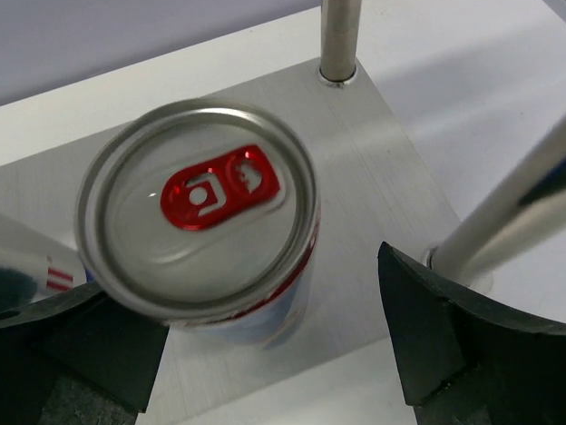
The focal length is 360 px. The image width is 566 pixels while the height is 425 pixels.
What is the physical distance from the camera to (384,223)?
0.683 feet

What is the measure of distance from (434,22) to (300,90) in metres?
0.210

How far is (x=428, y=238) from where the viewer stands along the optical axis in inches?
7.96

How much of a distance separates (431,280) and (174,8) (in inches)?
13.72

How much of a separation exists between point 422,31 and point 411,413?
0.365 m

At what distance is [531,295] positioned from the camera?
246mm

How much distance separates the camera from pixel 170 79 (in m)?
0.352

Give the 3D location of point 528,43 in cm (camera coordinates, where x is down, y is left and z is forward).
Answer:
(-16.6, -24.1, 33.9)

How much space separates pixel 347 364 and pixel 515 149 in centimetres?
22.4

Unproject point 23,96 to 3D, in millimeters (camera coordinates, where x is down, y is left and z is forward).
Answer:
(-116, 261, 360)

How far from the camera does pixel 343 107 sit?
24.5cm

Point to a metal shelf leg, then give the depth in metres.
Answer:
(336, 34), 0.219 metres

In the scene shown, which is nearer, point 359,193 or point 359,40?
point 359,193

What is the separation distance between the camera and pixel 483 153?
0.293 m

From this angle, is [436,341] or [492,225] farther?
[492,225]

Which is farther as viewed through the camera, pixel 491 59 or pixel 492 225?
pixel 491 59

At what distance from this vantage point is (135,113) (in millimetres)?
337

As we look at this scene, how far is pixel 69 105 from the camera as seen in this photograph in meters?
0.347
